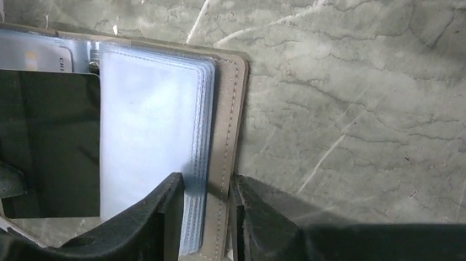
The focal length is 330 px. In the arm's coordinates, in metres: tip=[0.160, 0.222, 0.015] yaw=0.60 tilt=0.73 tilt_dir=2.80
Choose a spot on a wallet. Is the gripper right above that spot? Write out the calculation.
Wallet: pixel (186, 90)
Where the gripper would land: (217, 174)
Error right in the image ~ -0.010 m
Error up in the image ~ 0.039 m
Image right, in the arm's axes = (cos(yaw), sin(yaw)) = (cos(0.60), sin(0.60)) = (0.825, 0.565)
Image up, in the arm's axes = (-sin(yaw), cos(yaw)) = (-0.565, 0.825)
Move = error right * image right + error up * image up = -0.010 * (0.825, 0.565) + 0.039 * (-0.565, 0.825) = (-0.030, 0.027) m
Goal = tip + move = (0.160, 0.222) + (-0.030, 0.027) = (0.130, 0.249) m
Length of the move = sqrt((-0.030)**2 + 0.027**2) = 0.040 m
Lined up (within 0.02 m)? 0.040 >= 0.02, so no
